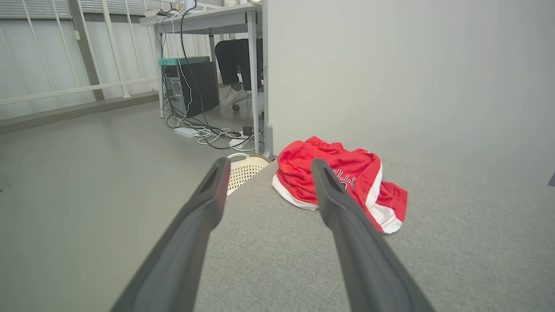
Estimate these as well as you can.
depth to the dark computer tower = 6.0 feet
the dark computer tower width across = 1.5 feet
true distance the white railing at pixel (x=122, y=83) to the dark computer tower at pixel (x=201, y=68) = 3.4 feet
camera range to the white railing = 7.2 feet
